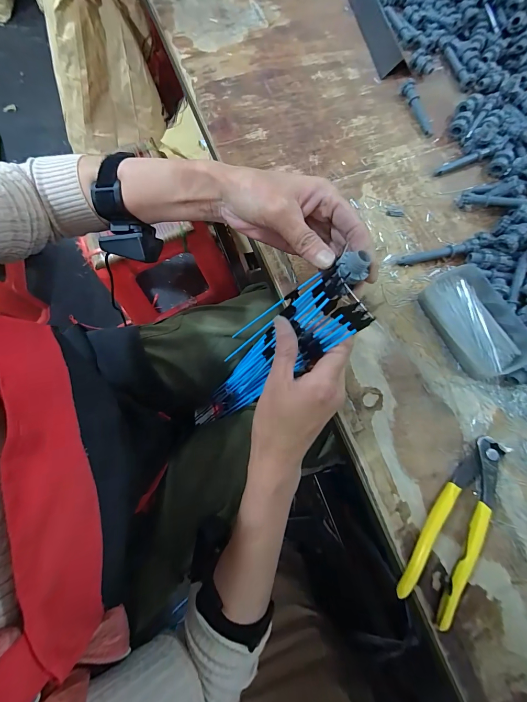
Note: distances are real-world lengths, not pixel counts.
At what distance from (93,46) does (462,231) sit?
96.4cm

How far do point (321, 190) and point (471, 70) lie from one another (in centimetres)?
46.9

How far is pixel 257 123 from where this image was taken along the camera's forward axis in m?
0.435

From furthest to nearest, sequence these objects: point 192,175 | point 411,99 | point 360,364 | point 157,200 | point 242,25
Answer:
point 242,25
point 411,99
point 360,364
point 157,200
point 192,175

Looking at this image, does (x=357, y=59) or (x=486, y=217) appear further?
(x=357, y=59)

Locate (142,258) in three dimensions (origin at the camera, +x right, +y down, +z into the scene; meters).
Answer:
(-0.127, -0.099, 0.325)

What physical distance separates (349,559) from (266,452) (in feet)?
2.962

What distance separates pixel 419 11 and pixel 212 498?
82.6 cm

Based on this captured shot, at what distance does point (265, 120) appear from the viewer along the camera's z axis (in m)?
0.436

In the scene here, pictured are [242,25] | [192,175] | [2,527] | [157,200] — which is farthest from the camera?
[242,25]

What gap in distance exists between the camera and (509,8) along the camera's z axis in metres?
0.452

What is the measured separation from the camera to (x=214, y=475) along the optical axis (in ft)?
1.376

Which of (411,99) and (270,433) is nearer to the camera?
(270,433)

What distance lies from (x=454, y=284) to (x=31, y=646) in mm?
443

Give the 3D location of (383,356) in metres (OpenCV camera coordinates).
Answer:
(0.133, 0.004, 0.353)

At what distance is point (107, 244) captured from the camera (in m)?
0.340

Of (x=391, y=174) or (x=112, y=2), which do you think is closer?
(x=391, y=174)

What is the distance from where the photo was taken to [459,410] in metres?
0.341

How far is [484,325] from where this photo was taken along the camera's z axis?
1.142 ft

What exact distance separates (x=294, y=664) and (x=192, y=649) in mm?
527

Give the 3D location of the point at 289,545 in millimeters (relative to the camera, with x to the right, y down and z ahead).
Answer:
(76, 565, 987)

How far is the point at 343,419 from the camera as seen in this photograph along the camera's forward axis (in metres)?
0.336

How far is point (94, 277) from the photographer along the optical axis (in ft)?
4.145
